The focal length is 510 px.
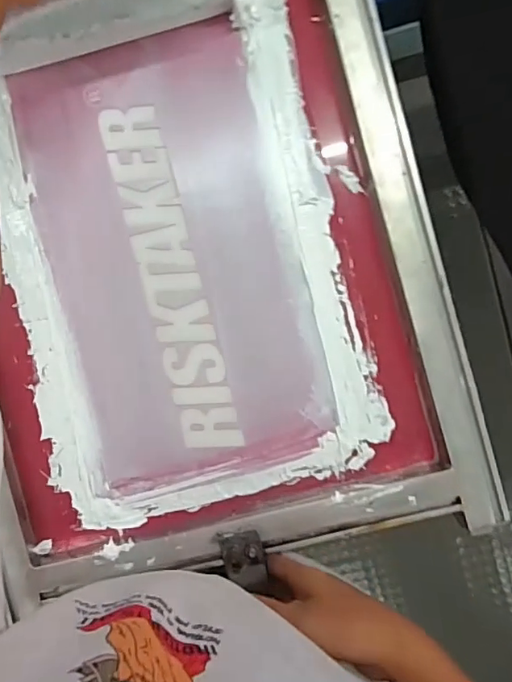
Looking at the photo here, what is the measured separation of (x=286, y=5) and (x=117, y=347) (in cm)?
36.0

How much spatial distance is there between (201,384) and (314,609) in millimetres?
212

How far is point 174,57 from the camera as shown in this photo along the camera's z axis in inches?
18.82

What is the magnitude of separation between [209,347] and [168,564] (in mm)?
210

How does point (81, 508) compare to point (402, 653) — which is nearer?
point (402, 653)

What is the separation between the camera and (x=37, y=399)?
18.79 inches

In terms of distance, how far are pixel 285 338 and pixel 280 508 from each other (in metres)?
0.159

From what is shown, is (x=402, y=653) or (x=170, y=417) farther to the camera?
(x=170, y=417)

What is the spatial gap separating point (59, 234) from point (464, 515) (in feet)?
1.525

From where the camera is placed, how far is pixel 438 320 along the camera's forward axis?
0.489 meters

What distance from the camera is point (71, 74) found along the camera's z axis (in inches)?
18.54

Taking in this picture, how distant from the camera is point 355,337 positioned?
0.508 m

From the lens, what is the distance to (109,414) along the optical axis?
19.22 inches

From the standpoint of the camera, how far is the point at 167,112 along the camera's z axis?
1.574ft

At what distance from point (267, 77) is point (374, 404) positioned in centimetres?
32.7

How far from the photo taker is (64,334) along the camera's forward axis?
1.573ft

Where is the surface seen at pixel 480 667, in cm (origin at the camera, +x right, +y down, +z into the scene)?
(56.9, 85.7, 144.6)

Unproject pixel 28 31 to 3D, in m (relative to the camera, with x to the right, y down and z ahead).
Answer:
(-0.207, -0.279, 0.426)

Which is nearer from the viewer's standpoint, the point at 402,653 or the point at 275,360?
the point at 402,653

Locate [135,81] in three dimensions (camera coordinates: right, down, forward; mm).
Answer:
(-120, -250, 475)

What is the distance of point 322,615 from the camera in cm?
40.0
